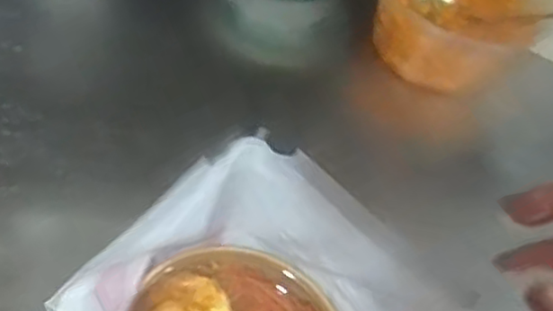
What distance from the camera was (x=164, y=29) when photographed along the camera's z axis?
0.798m

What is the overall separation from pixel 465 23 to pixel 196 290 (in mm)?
404

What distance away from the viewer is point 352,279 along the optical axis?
45.6 centimetres

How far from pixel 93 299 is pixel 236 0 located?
1.581 feet

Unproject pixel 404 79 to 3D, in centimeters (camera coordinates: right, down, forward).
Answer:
(13.0, -8.1, 74.0)

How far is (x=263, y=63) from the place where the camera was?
31.26 inches

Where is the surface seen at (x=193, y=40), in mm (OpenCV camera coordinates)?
(-105, -143, 815)

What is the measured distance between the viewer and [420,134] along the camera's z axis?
0.760 meters

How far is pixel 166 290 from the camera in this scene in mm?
467

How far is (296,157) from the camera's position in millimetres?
407

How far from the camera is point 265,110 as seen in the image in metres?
0.818

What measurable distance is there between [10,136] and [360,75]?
0.385m

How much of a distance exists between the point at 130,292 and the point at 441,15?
44.8 centimetres

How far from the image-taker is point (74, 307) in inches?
13.36

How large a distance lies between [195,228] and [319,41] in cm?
37.5

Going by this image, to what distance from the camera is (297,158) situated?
1.335ft

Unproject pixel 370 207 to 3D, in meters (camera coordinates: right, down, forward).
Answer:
(0.104, 0.060, 0.806)
